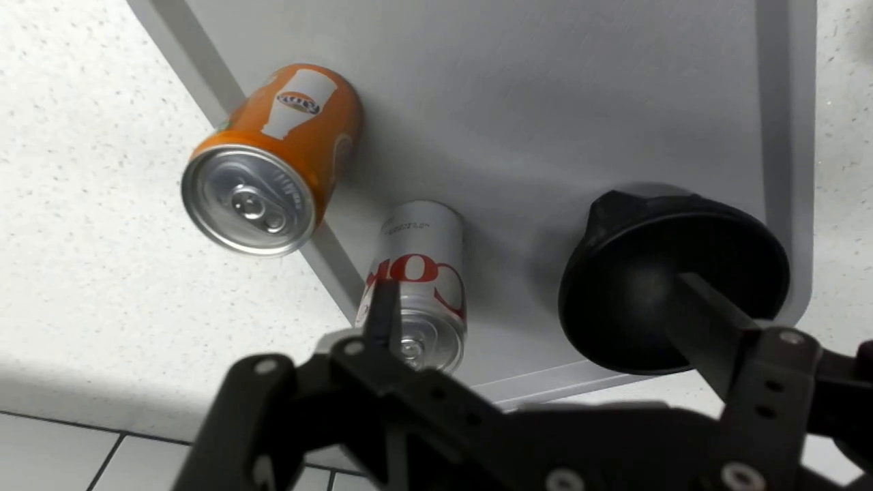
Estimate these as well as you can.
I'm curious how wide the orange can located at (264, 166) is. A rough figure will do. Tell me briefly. roughly 5 cm
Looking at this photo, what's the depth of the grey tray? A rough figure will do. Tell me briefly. It's about 28 cm away.
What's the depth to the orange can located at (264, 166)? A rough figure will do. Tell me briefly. Its depth is about 19 cm.
